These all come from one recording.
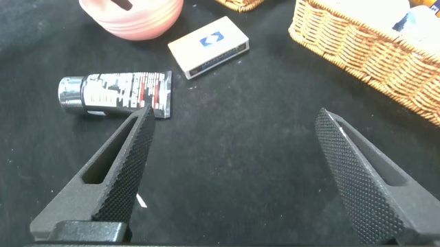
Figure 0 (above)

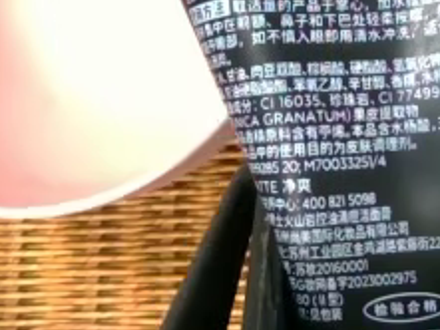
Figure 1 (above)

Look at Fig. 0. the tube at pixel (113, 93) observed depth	267 millimeters.
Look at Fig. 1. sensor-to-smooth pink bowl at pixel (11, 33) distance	251 millimeters.
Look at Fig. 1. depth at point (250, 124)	95 millimeters.
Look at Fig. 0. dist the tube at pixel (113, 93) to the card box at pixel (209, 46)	136 millimeters.
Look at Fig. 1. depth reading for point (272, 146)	93 millimeters.
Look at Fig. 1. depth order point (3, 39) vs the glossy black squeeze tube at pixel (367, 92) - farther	Point (3, 39).
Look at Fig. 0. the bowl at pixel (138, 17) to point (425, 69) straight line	309 millimeters.
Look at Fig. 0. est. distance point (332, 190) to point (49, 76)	414 millimeters.
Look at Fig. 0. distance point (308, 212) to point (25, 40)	523 millimeters.
